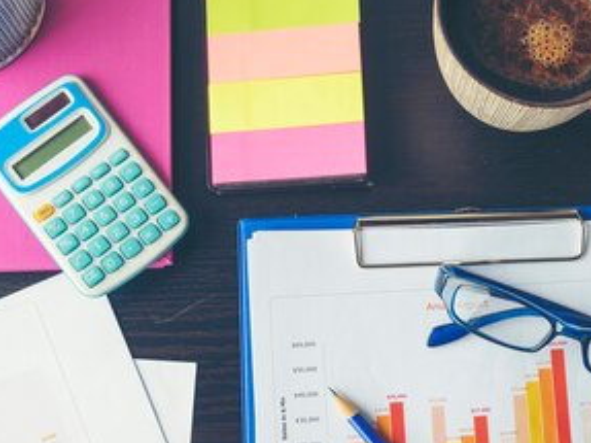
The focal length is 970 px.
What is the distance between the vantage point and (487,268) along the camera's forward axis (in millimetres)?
595

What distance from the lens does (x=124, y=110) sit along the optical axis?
622 millimetres

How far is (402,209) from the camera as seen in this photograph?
0.61m

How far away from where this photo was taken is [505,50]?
56 cm

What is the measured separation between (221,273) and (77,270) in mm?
87

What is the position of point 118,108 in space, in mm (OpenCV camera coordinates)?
(-111, -71, 623)

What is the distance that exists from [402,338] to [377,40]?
0.20 metres

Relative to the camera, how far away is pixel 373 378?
1.93 feet

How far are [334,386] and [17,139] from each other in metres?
0.25

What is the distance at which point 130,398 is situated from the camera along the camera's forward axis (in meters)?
0.60

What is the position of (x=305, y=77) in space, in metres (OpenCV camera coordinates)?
(0.01, -0.09, 0.61)

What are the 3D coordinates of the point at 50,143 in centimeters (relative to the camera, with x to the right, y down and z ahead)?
(-15, -5, 61)

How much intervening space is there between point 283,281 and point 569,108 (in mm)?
201

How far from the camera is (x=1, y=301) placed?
608 mm

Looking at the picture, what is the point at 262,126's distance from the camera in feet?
1.99

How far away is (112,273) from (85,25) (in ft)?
0.54

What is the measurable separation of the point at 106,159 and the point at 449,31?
0.22 meters

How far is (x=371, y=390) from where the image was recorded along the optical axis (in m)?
0.59
